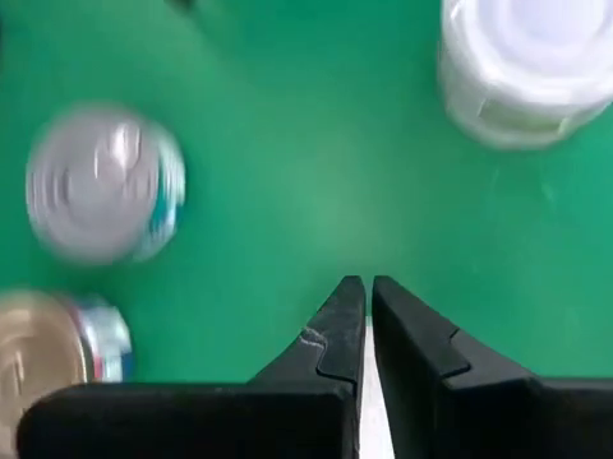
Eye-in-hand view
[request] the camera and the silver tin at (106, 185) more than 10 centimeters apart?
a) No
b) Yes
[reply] b
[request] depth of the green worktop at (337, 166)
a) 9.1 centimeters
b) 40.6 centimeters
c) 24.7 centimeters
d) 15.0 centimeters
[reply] c
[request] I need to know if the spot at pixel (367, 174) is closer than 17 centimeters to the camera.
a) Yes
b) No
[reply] b
